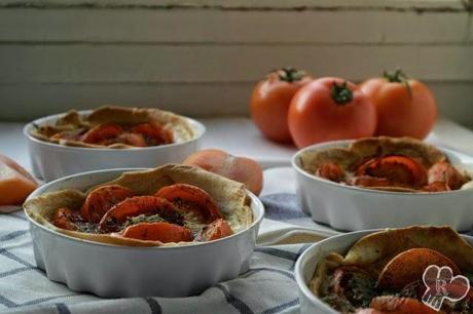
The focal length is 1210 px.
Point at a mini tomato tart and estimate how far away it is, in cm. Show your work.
Position in the image: (149, 207)
Opposite edges: (28, 211), (248, 203)
Size in the image = sqrt((248 - 28)^2 + (211 - 203)^2) = 220 px
Actual size: about 12.9 cm
Depth = focal length * actual size / size in the image = 1210 * 12.9 / 220 = 71.0 cm
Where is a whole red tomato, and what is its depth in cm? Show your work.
Position in the image: (330, 112)
Opposite edges: (288, 116), (374, 108)
Size in the image = sqrt((374 - 288)^2 + (116 - 108)^2) = 86 px
Actual size: about 6.5 cm
Depth = focal length * actual size / size in the image = 1210 * 6.5 / 86 = 91.5 cm
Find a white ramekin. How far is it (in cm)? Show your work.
Position in the image: (139, 261)
Opposite edges: (34, 246), (248, 265)
Size in the image = sqrt((248 - 34)^2 + (265 - 246)^2) = 215 px
Actual size: about 11.6 cm
Depth = focal length * actual size / size in the image = 1210 * 11.6 / 215 = 65.3 cm
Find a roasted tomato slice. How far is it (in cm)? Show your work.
Position in the image: (138, 209)
Opposite edges: (102, 218), (175, 206)
Size in the image = sqrt((175 - 102)^2 + (218 - 206)^2) = 74 px
Actual size: about 4.3 cm
Depth = focal length * actual size / size in the image = 1210 * 4.3 / 74 = 70.3 cm
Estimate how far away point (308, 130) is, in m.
0.91
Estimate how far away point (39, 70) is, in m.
1.00
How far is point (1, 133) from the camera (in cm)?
95.9
